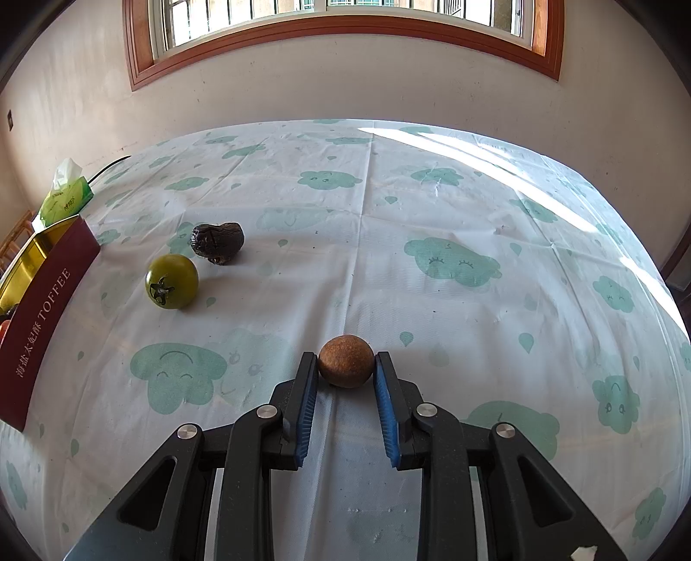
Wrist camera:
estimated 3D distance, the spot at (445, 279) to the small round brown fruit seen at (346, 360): 9.5 cm.
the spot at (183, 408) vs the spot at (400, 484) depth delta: 2.0 cm.
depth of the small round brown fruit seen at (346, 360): 10.5 cm.
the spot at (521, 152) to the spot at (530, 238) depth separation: 16.2 cm.
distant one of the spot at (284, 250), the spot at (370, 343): The spot at (284, 250).
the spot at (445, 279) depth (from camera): 16.3 cm.
